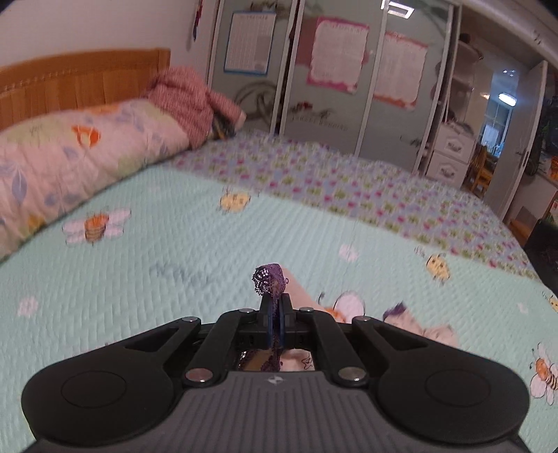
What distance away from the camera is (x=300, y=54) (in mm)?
1717

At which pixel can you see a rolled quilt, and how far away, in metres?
[70,160], 0.497 metres

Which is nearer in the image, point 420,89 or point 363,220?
point 363,220

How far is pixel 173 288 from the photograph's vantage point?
416 mm

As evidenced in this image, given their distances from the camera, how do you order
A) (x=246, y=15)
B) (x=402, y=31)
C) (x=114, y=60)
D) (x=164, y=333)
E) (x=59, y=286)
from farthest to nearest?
1. (x=246, y=15)
2. (x=402, y=31)
3. (x=114, y=60)
4. (x=59, y=286)
5. (x=164, y=333)

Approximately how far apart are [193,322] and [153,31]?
192.7 cm

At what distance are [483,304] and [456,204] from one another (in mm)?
677

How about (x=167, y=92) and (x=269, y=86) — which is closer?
(x=167, y=92)

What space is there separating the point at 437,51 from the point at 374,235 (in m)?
1.938

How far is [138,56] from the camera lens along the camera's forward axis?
1.050 meters

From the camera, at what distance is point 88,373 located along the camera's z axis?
0.051 meters

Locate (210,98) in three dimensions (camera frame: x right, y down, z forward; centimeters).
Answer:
(-29.7, -64.2, 105.9)

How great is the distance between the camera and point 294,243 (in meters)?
0.575

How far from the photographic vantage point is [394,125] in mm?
1824

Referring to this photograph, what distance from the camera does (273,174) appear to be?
0.910 metres

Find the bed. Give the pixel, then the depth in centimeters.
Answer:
[174,251], 49.3 centimeters

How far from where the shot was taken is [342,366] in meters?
0.063

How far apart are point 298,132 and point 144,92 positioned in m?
1.404

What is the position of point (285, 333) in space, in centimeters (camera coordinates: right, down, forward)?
(0.4, 3.7, 9.4)

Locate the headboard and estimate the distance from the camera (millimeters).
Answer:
(80, 80), 787 millimeters
